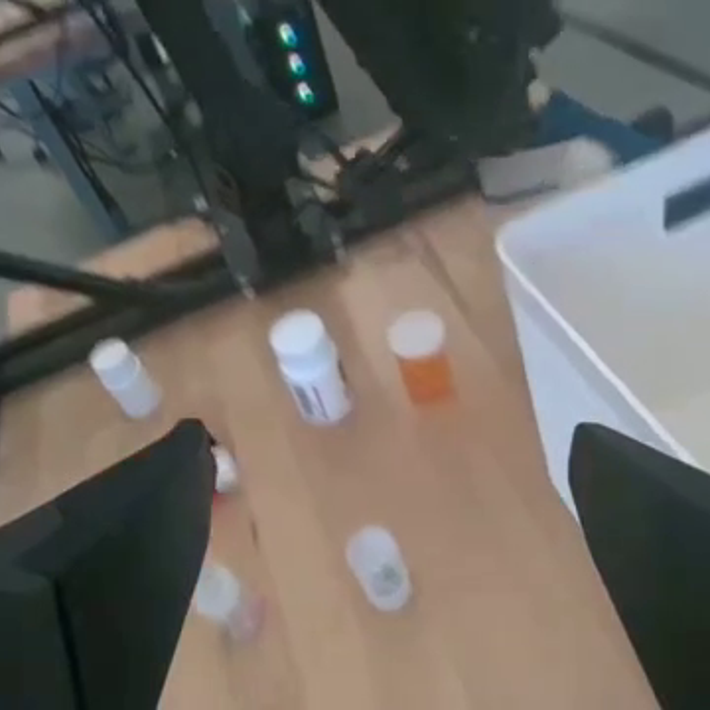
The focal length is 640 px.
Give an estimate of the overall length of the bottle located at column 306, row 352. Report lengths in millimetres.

Around 100 mm long.

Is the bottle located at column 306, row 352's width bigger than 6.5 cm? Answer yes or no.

no

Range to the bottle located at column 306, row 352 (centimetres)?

It's 49.6 cm away.

